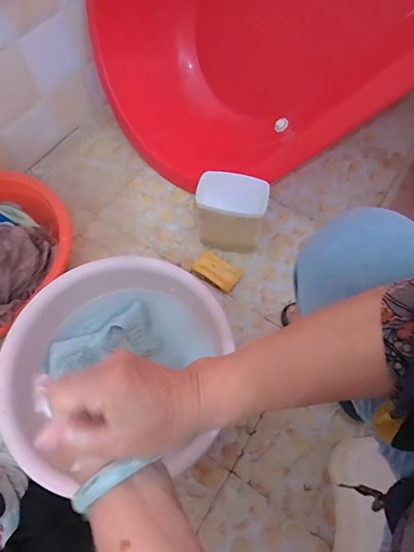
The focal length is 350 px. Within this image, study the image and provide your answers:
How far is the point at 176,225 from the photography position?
87.0cm

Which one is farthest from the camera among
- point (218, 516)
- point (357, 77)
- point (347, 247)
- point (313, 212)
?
point (313, 212)

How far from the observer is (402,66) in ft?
2.297

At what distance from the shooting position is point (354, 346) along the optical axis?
25.7 cm

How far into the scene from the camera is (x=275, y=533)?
60.0cm

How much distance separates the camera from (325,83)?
853 millimetres

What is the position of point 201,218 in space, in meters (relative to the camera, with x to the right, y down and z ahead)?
(-0.013, -0.127, 0.779)

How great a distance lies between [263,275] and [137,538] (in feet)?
2.079

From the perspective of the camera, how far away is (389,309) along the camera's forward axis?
9.98 inches

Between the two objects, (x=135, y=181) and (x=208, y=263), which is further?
(x=135, y=181)

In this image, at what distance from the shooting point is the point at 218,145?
106.2 centimetres

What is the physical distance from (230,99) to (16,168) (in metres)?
0.597

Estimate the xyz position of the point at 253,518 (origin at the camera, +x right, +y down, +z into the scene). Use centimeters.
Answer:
(8.1, 42.3, 61.6)

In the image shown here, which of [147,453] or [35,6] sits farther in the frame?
[35,6]

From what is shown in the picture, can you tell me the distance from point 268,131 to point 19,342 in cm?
78.5

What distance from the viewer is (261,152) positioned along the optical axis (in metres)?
1.011

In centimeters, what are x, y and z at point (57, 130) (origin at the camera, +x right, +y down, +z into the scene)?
(-40.3, -39.3, 95.1)

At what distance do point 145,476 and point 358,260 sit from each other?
0.253m

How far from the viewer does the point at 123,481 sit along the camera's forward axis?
26.4 centimetres

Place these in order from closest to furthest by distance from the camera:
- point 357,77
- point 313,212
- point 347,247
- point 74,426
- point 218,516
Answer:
point 74,426 < point 347,247 < point 218,516 < point 357,77 < point 313,212

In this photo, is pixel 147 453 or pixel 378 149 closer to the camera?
pixel 147 453

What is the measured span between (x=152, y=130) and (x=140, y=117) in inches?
1.50

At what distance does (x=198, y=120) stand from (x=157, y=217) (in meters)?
0.366
